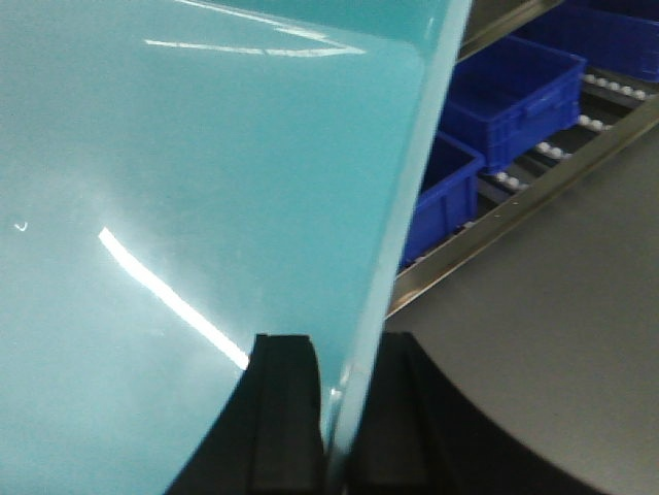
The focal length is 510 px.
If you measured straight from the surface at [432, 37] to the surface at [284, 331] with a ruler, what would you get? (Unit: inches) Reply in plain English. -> 5.2 inches
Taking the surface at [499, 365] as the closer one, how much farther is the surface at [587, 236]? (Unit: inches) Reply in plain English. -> Around 6.0 inches deeper.
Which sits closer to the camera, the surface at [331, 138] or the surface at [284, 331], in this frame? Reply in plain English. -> The surface at [284, 331], I think.
